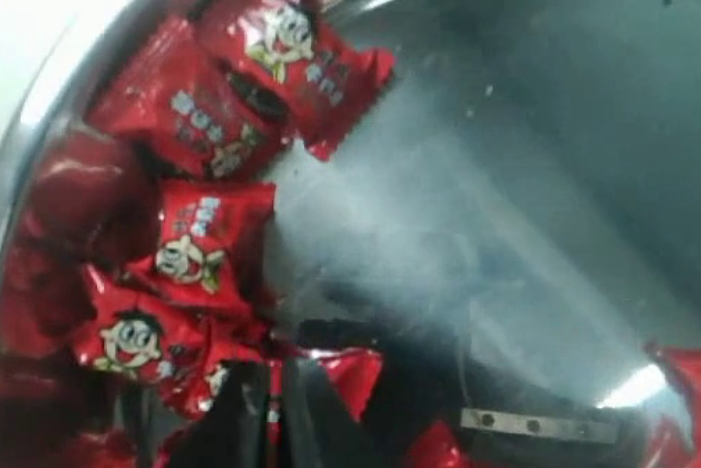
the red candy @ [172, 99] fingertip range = 6.4 cm
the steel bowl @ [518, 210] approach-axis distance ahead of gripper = 3.9 cm
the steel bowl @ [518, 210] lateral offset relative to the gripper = right 5.3 cm
